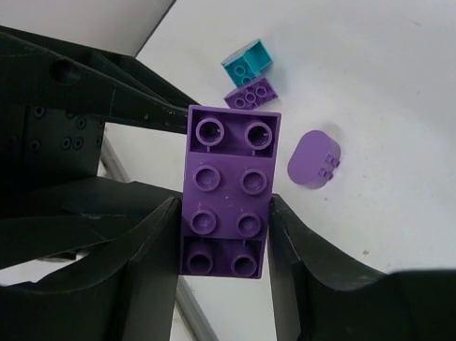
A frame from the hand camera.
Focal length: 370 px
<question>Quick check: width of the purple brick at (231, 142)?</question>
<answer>3.1 cm.</answer>
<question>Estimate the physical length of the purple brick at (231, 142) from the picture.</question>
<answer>6.1 cm.</answer>
